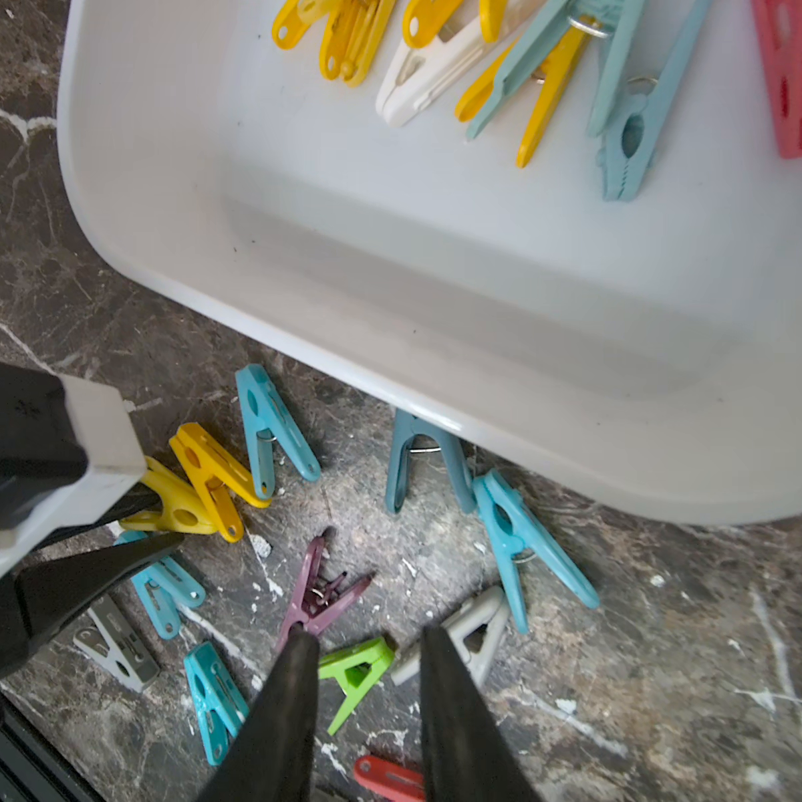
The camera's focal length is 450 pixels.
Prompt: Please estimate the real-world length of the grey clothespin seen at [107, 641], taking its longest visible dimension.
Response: 45 millimeters.

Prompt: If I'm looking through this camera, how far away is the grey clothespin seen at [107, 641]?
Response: 246 millimeters.

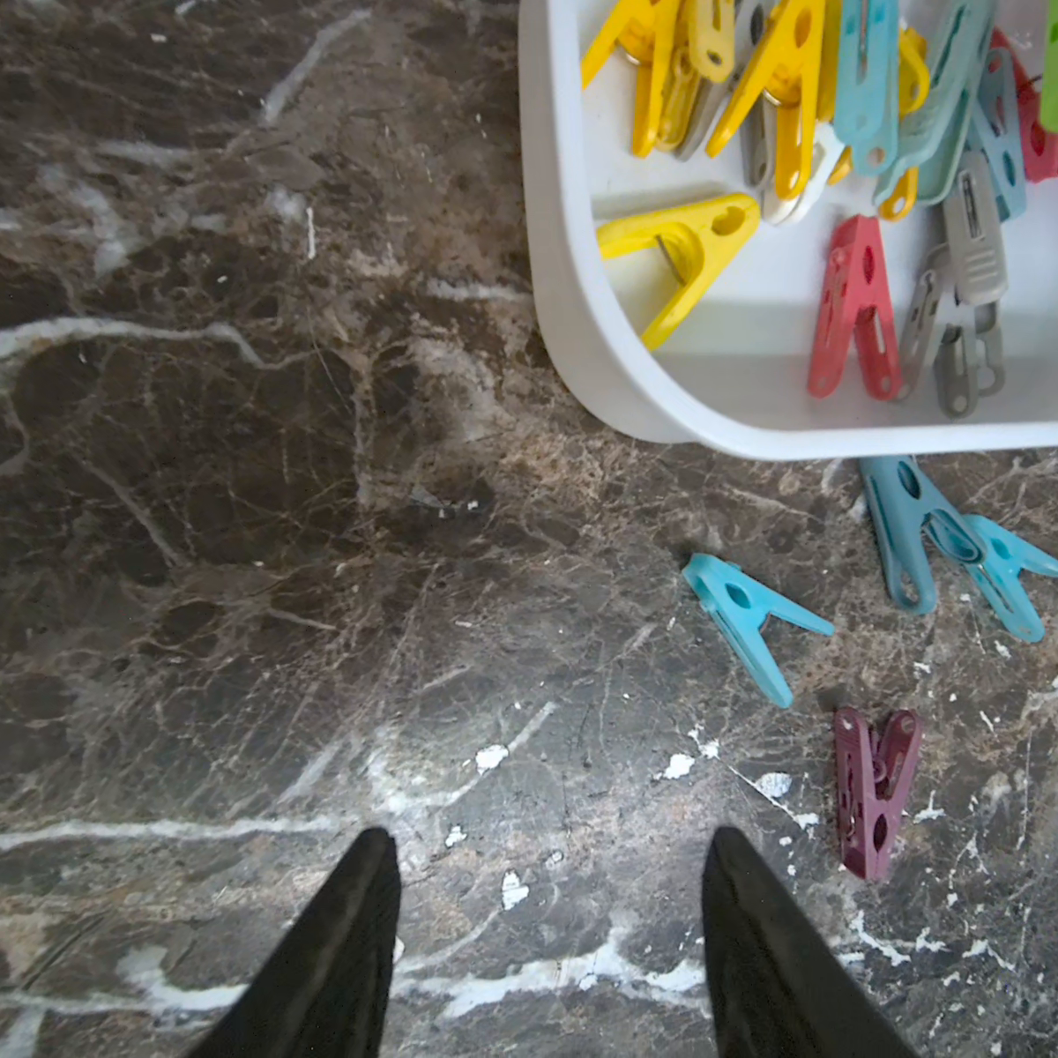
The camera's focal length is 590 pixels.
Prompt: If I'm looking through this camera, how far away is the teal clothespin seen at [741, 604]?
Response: 189 millimeters.

